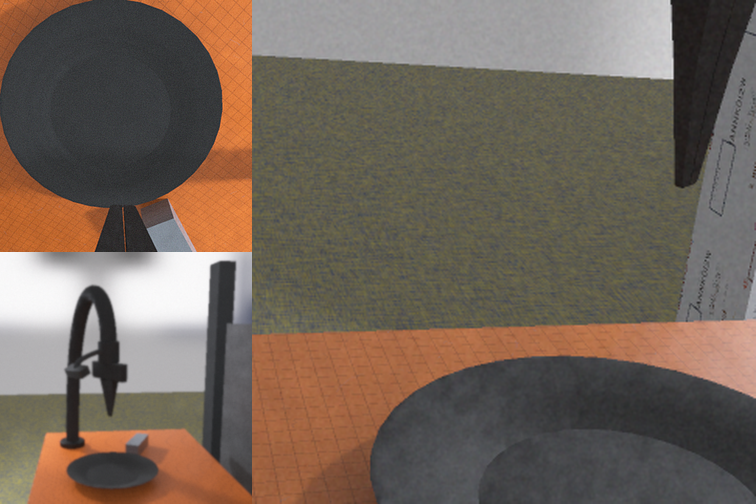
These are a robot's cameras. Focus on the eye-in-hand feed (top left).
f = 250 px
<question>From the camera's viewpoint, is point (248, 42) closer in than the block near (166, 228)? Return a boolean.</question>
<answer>true</answer>
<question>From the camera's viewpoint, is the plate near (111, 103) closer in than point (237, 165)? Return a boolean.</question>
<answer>true</answer>
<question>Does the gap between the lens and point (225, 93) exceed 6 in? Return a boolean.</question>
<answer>true</answer>
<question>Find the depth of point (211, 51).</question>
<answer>0.300 m</answer>
